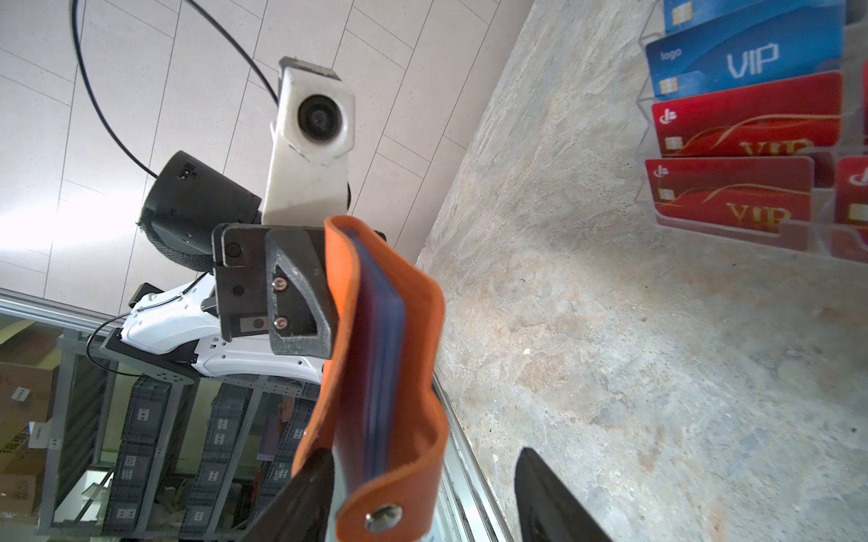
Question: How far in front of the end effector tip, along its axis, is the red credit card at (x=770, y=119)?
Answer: ~4.5 in

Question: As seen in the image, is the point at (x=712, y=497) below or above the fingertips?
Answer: below

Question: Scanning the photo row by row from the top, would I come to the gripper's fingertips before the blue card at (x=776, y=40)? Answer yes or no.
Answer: no

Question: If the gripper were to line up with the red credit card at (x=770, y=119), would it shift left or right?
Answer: right

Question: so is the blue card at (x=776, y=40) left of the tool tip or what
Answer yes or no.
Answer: no

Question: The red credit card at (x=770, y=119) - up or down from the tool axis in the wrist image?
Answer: up

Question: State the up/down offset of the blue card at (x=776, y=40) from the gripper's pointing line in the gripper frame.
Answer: 4.8 in up

